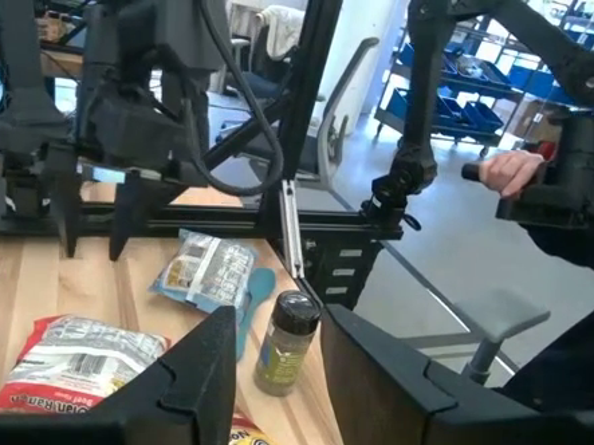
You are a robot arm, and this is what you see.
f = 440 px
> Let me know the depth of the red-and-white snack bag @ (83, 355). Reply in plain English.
Somewhere near 38.1 cm.
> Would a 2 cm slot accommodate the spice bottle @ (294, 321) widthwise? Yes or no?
No.
